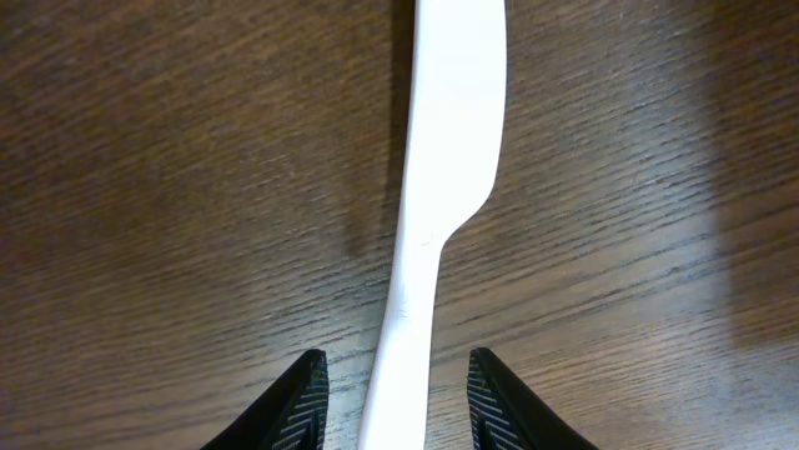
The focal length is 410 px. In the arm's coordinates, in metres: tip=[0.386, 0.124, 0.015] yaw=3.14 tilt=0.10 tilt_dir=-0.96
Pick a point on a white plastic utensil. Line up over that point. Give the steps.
White plastic utensil: at (458, 48)
Going straight down, the gripper lands at: (401, 321)
Offset right in the image ≈ 0.012 m
Offset up in the image ≈ 0.070 m
Image right, in the arm's axes = (cos(yaw), sin(yaw)) = (cos(3.14), sin(3.14)) = (-1.000, 0.002)
Image up, in the arm's axes = (-sin(yaw), cos(yaw)) = (-0.002, -1.000)
Move = offset right × image right + offset up × image up = 0.012 × (-1.000, 0.002) + 0.070 × (-0.002, -1.000) = (-0.012, -0.070) m
Goal = tip + move = (0.386, 0.124) + (-0.012, -0.070) = (0.374, 0.054) m
Distance to move = √((-0.012)² + (-0.070)²) = 0.071 m
Lined up before moving (within 0.02 m)? 0.071 ≥ 0.02, so no
